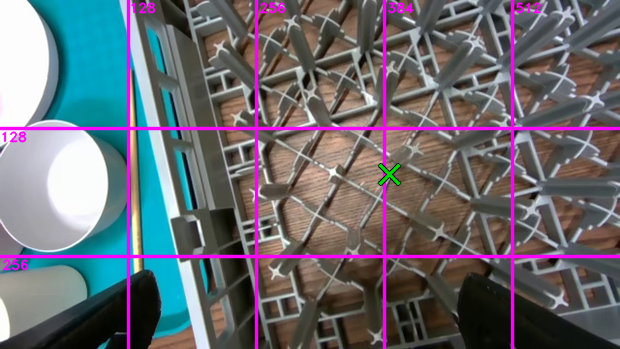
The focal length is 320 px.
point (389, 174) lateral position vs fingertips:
7.0 cm to the right
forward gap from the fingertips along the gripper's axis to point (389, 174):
17.8 cm
